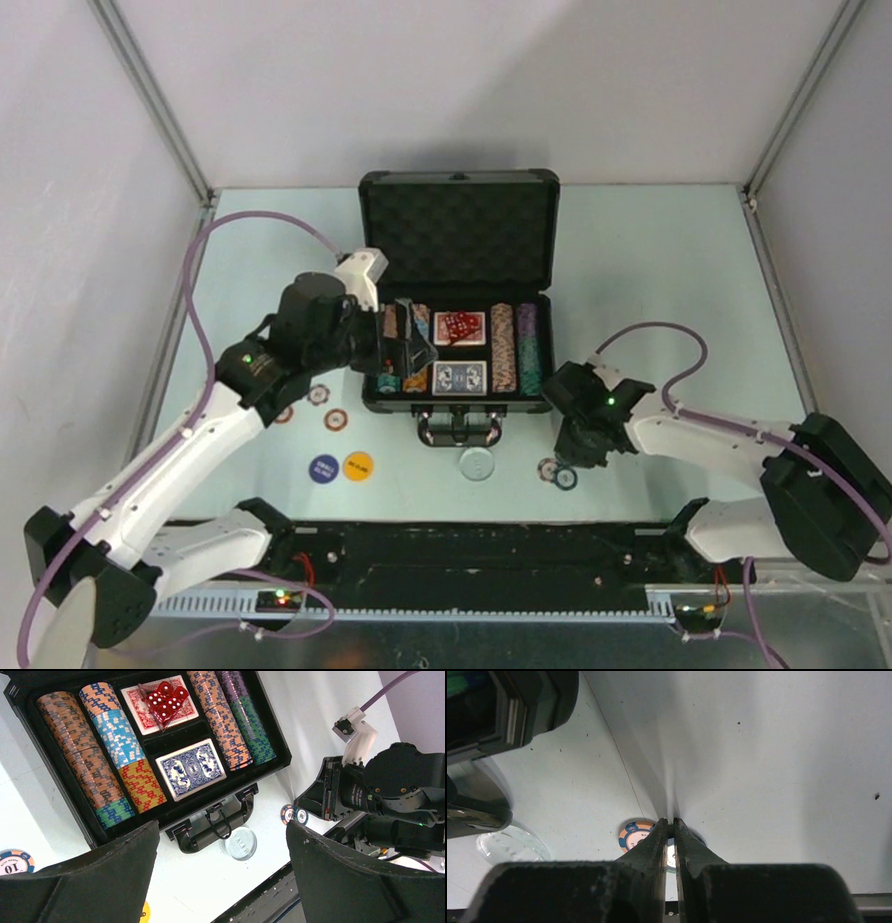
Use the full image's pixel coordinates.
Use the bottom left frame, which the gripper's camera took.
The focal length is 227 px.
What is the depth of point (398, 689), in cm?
59.9
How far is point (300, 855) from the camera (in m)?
0.120
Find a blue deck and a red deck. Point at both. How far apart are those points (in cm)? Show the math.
Blue deck: pixel (191, 769), depth ≈ 32.9 cm
Red deck: pixel (181, 708), depth ≈ 33.0 cm
Gap in the image plane ≈ 9.1 cm
Depth gap = 33.0 - 32.9 = 0.1 cm
Distance = sqrt(gap in the image plane^2 + depth gap^2) = sqrt(9.1^2 + 0.1^2) = 9.1 cm
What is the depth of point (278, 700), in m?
0.439
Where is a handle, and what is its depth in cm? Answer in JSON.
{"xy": [215, 829], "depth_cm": 34.4}
